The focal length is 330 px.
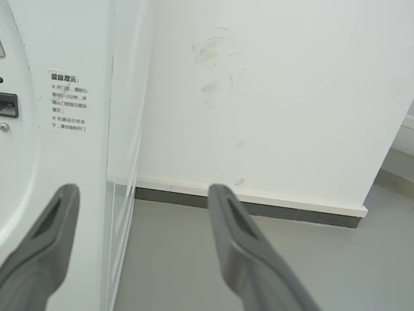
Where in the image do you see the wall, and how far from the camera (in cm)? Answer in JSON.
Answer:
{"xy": [280, 72], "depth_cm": 89.8}

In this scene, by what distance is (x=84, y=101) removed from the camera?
0.861 feet

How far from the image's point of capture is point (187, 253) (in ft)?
2.790

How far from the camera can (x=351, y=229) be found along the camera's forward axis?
43.37 inches

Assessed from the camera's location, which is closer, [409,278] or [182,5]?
[182,5]

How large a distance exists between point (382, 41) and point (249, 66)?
309mm

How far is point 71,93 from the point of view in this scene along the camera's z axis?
259mm

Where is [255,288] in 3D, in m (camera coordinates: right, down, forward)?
(0.011, 0.031, 0.078)

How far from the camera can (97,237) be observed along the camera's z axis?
1.077 ft

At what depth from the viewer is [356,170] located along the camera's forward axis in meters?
1.020

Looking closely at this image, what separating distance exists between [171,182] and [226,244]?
92.8 cm

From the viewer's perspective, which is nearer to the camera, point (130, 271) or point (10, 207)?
point (10, 207)

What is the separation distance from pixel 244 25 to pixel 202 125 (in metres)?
0.271

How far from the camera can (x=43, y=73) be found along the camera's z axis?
0.818 ft

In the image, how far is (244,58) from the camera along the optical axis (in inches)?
34.57

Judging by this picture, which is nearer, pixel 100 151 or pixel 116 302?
pixel 100 151

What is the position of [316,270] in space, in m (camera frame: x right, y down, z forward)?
(0.278, 0.294, 0.896)

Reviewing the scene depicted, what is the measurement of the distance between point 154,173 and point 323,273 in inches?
20.79
